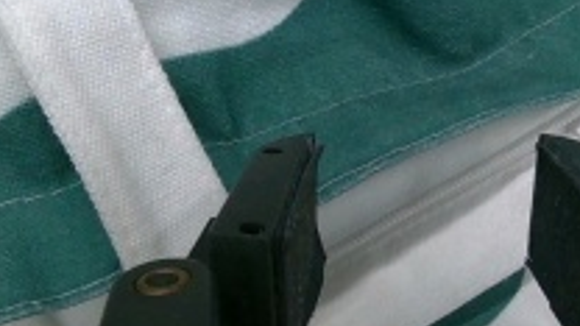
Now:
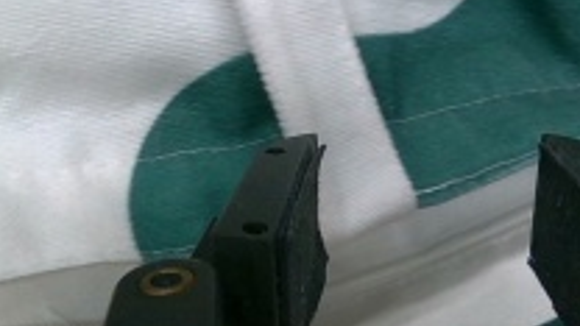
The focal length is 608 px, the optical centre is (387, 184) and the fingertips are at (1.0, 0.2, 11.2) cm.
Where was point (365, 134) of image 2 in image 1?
[185, 164]
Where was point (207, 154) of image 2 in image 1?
[18, 206]
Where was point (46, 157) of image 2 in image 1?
out of view
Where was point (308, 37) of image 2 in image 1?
[102, 69]
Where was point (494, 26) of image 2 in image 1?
[339, 26]
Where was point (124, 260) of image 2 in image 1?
out of view
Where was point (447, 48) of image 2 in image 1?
[287, 56]
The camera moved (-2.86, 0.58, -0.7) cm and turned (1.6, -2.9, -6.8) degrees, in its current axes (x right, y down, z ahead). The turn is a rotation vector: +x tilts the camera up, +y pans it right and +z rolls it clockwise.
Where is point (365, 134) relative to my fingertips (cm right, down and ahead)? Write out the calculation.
Same point in image 1: (185, 164)
Lens distortion: small
Without the rotation = (185, 164) rotated by (-1.6, 2.9, 6.8) degrees = (221, 160)
Parallax in x = 221 - 365 = -144 px
Pixels from centre = 221 - 387 = -166 px
Depth = (focal length · move right - pixels from centre · move ahead) / parallax = (608 · (-2.86) - (-166) · (-0.7)) / (-144) = (-1738.88 - 116.2) / (-144) = -1855.08 / (-144) = 12.9 cm
Right of the camera = (x - centre x) · depth / focal length = (365 - 387) · 12.9 / 608 = -0.5 cm
Down from the camera = (y - centre y) · depth / focal length = (134 - 184) · 12.9 / 608 = -1.1 cm
Offset = (right, down, depth) - fingertips = (-0.5, -1.1, 12.9) - (1.0, 0.2, 11.2) = (-1.5, -1.3, 1.7) cm
Between the fingers? no
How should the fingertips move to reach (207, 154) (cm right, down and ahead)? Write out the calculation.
Same point in image 1: (18, 206)
Lens distortion: small
Without the rotation = (18, 206) rotated by (-1.6, 2.9, 6.8) degrees = (58, 181)
Parallax in x = 58 - 207 = -149 px
Pixels from centre = 58 - 387 = -329 px
Depth = (focal length · move right - pixels from centre · move ahead) / parallax = (608 · (-2.86) - (-329) · (-0.7)) / (-149) = (-1738.88 - 230.3) / (-149) = -1969.18 / (-149) = 13.2 cm
Right of the camera = (x - centre x) · depth / focal length = (207 - 387) · 13.2 / 608 = -3.9 cm
Down from the camera = (y - centre y) · depth / focal length = (154 - 184) · 13.2 / 608 = -0.7 cm
Offset = (right, down, depth) - fingertips = (-3.9, -0.7, 13.2) - (1.0, 0.2, 11.2) = (-4.9, -0.9, 2.0) cm
Between the fingers? no
